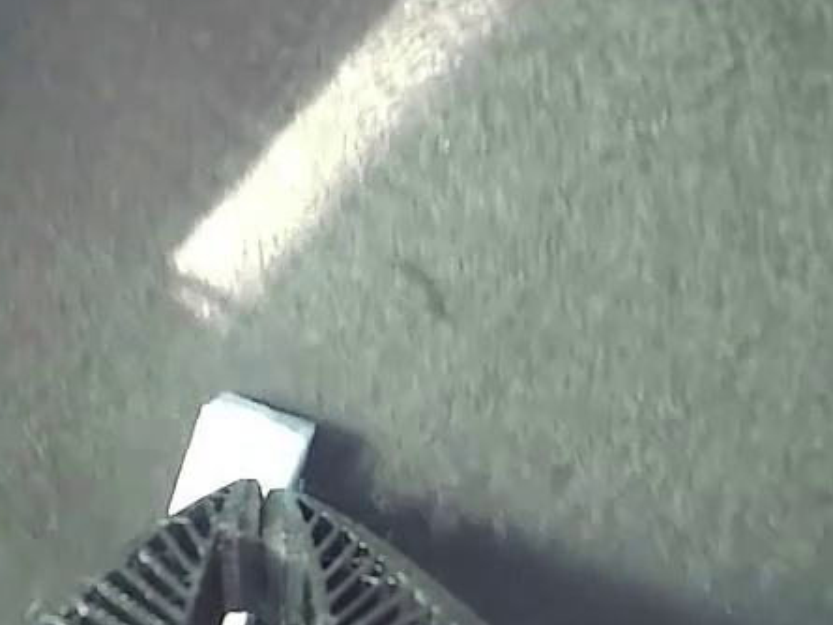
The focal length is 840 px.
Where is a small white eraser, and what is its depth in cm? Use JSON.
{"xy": [248, 450], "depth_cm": 14.4}
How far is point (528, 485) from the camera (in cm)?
13.7
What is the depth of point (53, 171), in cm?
15.4
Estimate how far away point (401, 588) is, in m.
0.108
